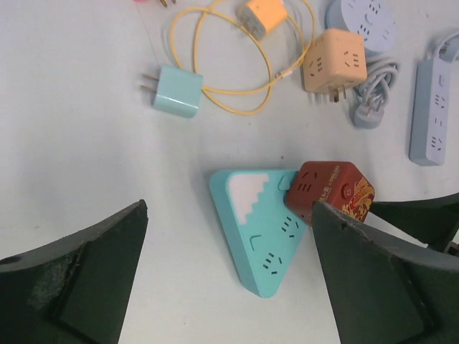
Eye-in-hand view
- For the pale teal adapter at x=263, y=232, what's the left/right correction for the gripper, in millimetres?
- Right: 33 mm.
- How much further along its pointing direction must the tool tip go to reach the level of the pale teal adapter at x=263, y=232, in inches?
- 2.0 in.
